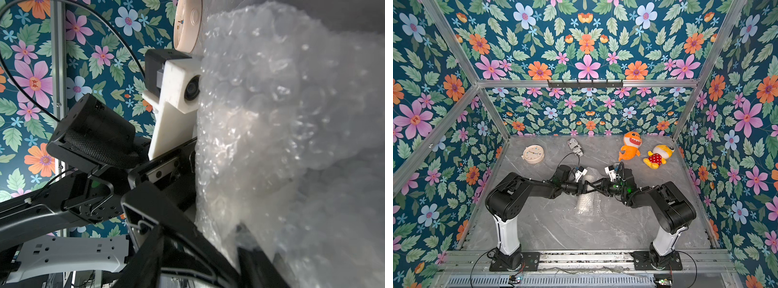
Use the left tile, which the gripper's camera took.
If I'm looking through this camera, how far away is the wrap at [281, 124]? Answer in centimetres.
Roughly 6.4 centimetres from the viewpoint.
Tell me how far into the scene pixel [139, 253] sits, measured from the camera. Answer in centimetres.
Estimated at 7.6 centimetres.
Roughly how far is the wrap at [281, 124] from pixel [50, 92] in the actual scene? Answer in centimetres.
75.2 centimetres or so.
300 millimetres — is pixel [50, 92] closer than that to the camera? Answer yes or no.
No.
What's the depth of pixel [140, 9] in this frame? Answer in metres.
Pixel [140, 9] sits about 0.614 metres away.
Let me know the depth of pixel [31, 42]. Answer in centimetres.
Depth: 52.5 centimetres.
